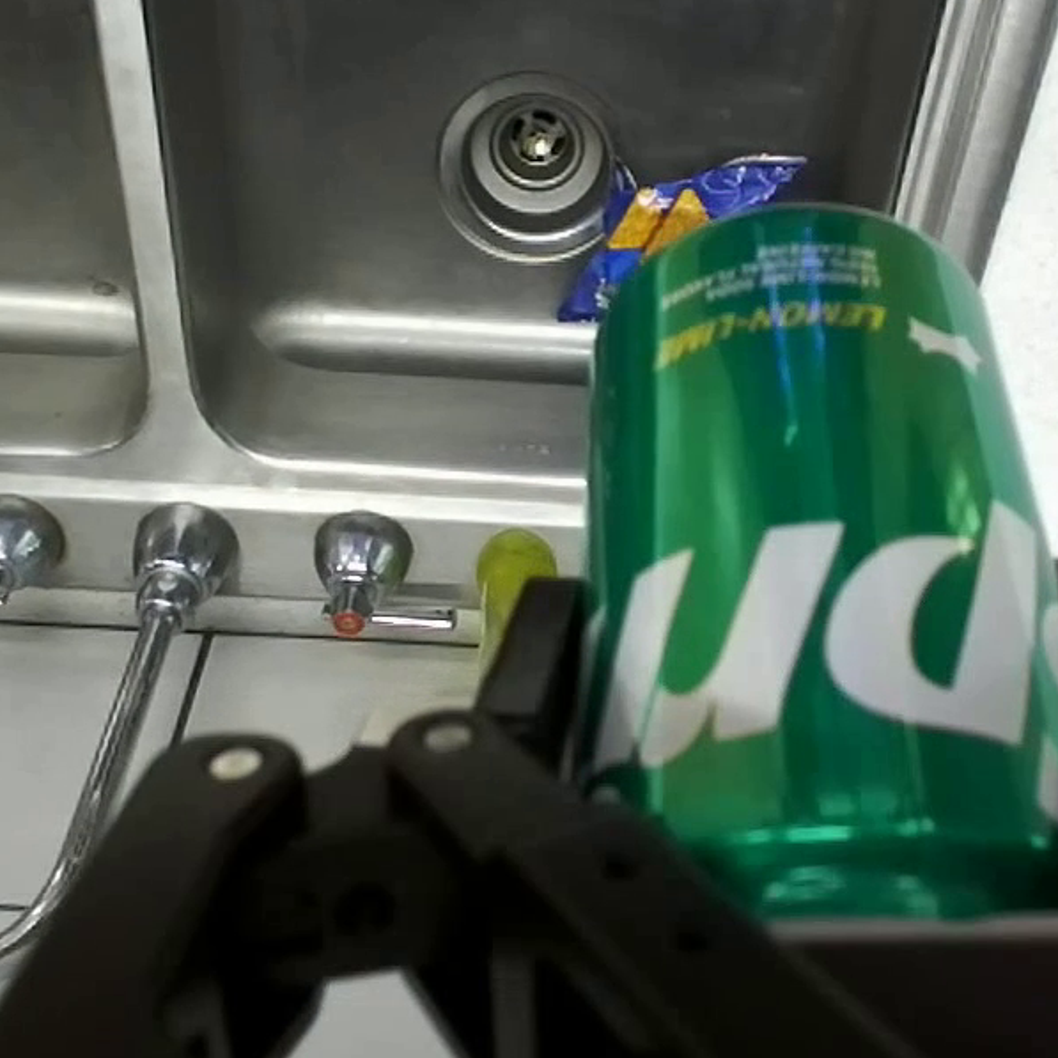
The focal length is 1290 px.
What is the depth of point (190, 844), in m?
0.10
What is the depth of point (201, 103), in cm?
66.0
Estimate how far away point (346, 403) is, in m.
0.78
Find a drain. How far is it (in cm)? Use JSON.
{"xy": [521, 144], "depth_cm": 79.3}
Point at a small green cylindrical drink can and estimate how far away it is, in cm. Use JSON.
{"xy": [837, 720], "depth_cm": 12.3}
